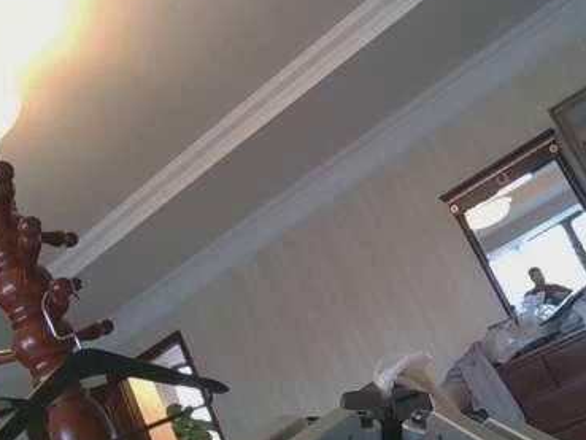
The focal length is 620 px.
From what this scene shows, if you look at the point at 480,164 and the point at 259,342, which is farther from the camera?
the point at 259,342

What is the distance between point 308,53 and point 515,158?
132.1cm

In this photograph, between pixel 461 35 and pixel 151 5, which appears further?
pixel 461 35

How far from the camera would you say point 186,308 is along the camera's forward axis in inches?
191.60

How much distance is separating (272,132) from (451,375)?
5.287 feet

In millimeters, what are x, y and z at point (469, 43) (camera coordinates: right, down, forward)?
(965, -964, 3385)

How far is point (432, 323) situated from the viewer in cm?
375.5

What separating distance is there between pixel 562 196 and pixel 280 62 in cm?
168.7

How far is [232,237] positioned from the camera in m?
4.57

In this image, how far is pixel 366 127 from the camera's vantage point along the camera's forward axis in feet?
12.66

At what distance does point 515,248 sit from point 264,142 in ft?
5.05

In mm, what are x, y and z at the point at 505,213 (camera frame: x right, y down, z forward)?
(1226, -38, 3500)

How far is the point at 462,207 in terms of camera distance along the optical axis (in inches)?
143.18

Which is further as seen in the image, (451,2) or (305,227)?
(305,227)

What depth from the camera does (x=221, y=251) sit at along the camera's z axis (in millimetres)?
4656

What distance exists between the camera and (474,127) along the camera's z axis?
3641mm

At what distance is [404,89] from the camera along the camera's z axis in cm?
357.3

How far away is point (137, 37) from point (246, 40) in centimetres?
50.7

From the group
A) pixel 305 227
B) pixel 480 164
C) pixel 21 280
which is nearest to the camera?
pixel 21 280

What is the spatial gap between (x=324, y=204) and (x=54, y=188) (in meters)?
1.68

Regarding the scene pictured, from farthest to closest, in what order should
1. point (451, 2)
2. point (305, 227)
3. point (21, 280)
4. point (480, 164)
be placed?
point (305, 227), point (480, 164), point (451, 2), point (21, 280)

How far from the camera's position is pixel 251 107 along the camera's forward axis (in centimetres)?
327.3

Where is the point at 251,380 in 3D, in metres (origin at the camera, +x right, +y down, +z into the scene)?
(-0.297, 1.172, 4.523)
